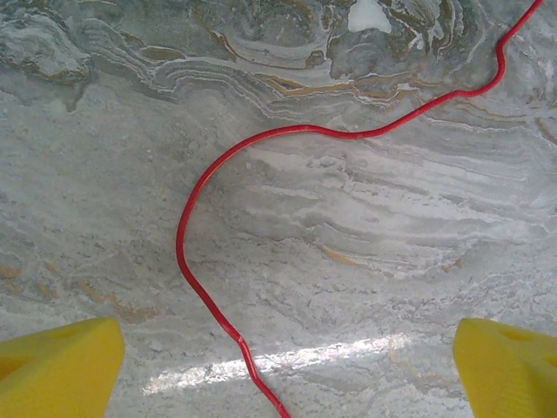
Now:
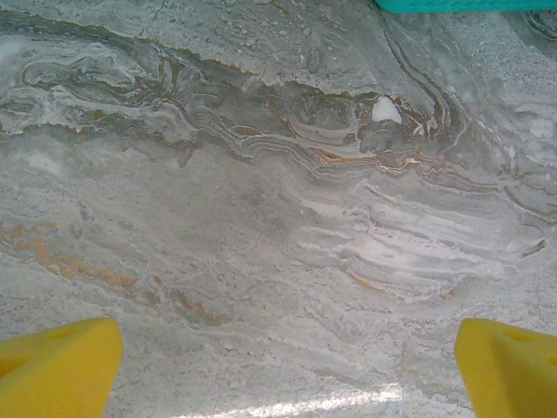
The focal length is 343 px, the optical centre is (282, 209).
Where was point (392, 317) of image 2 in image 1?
[378, 298]
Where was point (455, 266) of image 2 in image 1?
[463, 228]
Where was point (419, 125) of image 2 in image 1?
[416, 36]
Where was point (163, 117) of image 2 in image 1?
[33, 37]
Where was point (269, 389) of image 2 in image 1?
[215, 396]
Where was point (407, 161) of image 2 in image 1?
[399, 88]
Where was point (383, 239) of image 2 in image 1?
[364, 197]
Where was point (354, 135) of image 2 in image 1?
[322, 53]
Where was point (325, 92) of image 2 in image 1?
out of view
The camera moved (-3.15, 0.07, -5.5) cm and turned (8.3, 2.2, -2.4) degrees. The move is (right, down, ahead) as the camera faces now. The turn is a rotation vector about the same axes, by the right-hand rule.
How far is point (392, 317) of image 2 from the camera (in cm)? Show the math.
Same point in image 1: (378, 298)
Lens distortion: small
Without the rotation = (378, 298) rotated by (-8.3, -2.2, 2.4) degrees = (363, 356)
Shift in y = 356 - 317 = 39 px
Pixels from centre = 356 - 209 = 147 px
Depth = (focal length * move down - pixels from centre * move ahead) / shift = (343 * 0.07 - 147 * (-5.5)) / 39 = (24.01 - (-808.5)) / 39 = 832.51 / 39 = 21.3 cm
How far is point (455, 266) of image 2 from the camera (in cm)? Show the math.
Same point in image 1: (463, 228)
Lens distortion: small
Without the rotation = (463, 228) rotated by (-8.3, -2.2, 2.4) degrees = (448, 285)
Shift in y = 285 - 266 = 19 px
Pixels from centre = 285 - 209 = 76 px
Depth = (focal length * move down - pixels from centre * move ahead) / shift = (343 * 0.07 - 76 * (-5.5)) / 19 = (24.01 - (-418)) / 19 = 442.01 / 19 = 23.3 cm
